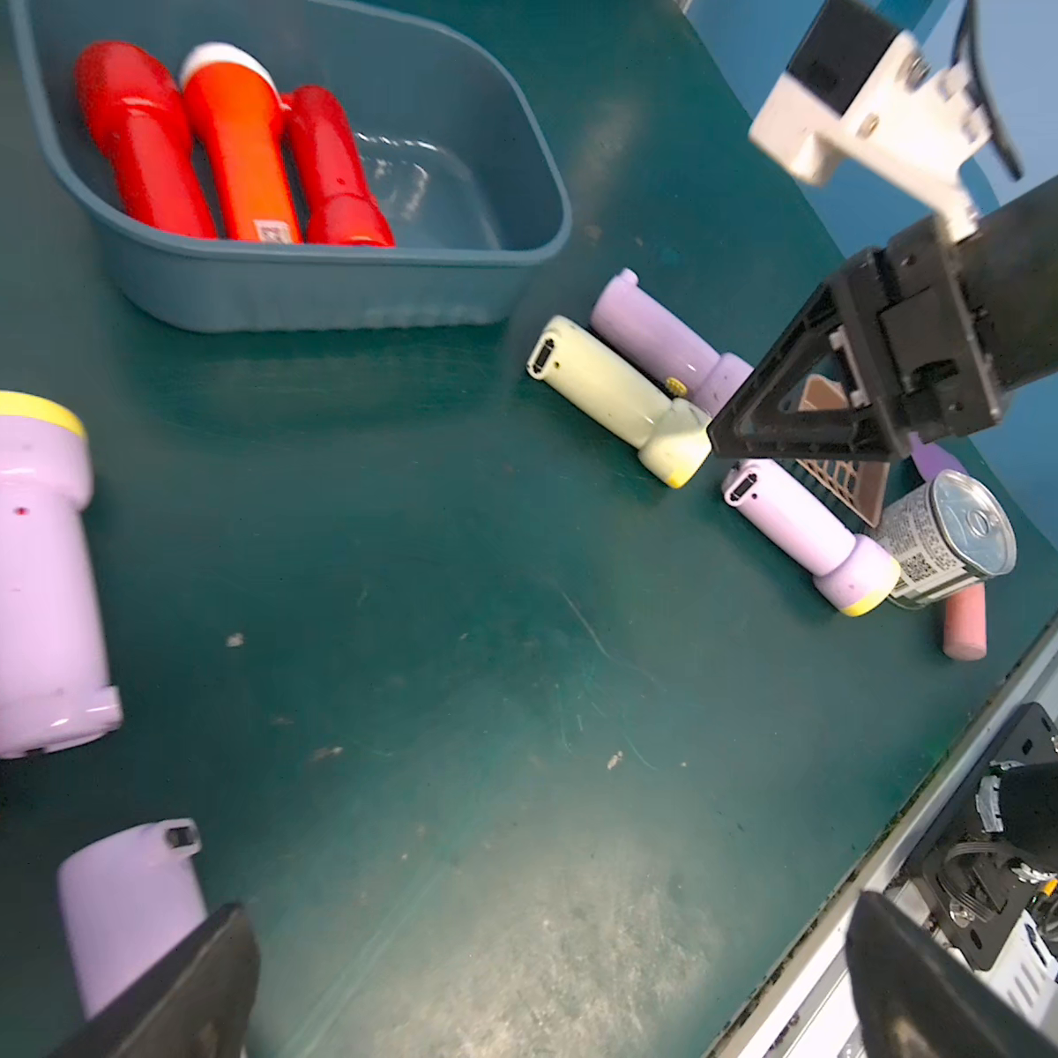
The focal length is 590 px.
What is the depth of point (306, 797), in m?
0.240
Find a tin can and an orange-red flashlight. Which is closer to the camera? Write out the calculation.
Tin can: pixel (939, 542), depth ≈ 37.2 cm
Orange-red flashlight: pixel (239, 145), depth ≈ 28.8 cm
Compare the depths: 28.8 < 37.2
Answer: orange-red flashlight
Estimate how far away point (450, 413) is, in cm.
32.8
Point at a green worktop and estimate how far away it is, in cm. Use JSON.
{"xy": [445, 687], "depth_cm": 27.7}
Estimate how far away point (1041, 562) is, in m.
0.515
